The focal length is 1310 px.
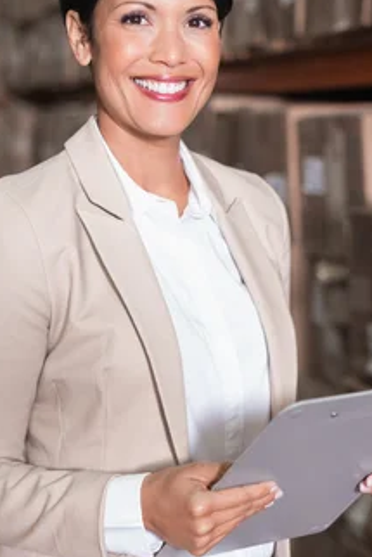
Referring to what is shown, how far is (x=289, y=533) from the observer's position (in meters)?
1.47

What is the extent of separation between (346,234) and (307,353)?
375mm

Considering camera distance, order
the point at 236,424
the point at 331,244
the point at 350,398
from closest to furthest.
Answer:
1. the point at 350,398
2. the point at 236,424
3. the point at 331,244

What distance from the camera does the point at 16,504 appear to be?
1347mm

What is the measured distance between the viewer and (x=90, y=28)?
59.9 inches

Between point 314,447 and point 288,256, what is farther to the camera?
point 288,256

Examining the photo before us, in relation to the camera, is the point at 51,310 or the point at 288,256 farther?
the point at 288,256

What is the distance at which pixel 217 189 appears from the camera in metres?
1.66

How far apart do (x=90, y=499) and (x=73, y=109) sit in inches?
147

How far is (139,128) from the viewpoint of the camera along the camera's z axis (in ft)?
4.96

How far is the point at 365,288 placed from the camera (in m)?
2.45

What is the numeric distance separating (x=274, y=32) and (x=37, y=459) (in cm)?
170

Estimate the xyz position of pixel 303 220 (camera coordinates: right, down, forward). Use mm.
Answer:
(249, -122, 2773)

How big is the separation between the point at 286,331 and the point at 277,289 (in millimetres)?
58

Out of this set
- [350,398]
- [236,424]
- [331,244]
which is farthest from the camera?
[331,244]

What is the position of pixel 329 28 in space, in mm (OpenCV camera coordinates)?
(288, -501, 2647)

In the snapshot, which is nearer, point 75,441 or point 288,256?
point 75,441

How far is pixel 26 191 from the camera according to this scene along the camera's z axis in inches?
56.4

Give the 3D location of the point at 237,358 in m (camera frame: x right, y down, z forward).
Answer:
(0.06, 0.10, 1.55)

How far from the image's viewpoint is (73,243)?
143 cm

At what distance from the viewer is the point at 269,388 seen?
1.57 meters

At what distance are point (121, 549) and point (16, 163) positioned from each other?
4.45 m

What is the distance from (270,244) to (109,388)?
0.39 meters
